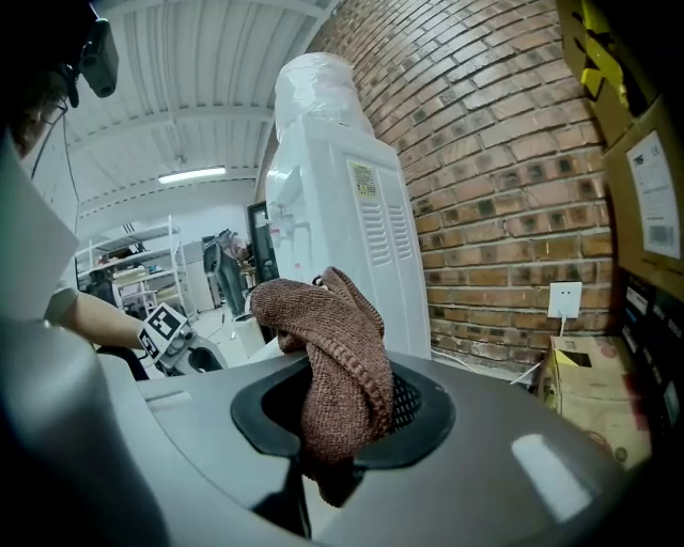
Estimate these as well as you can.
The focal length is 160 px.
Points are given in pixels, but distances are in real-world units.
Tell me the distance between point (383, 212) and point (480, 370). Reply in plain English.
23.2 inches
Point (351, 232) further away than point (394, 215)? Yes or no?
no
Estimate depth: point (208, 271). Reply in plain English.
72.7 inches.
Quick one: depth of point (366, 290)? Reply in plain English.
The depth is 10.6 inches.
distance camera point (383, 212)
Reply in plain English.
Roughly 12.2 inches.
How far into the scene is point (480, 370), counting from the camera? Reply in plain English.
Depth: 15.2 inches.
